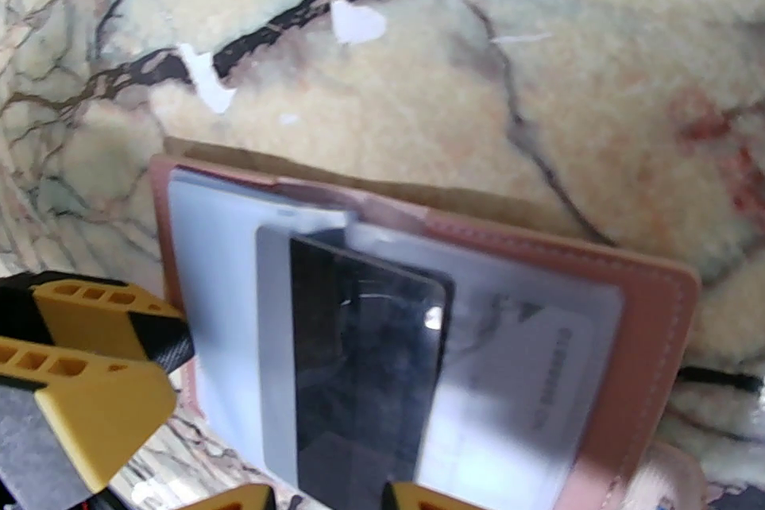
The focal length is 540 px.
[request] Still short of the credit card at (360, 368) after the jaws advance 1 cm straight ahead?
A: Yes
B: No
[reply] A
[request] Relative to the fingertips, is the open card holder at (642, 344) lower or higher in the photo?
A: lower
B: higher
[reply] B
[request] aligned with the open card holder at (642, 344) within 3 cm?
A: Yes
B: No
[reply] B
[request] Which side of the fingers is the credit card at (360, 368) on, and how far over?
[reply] right 0.4 cm
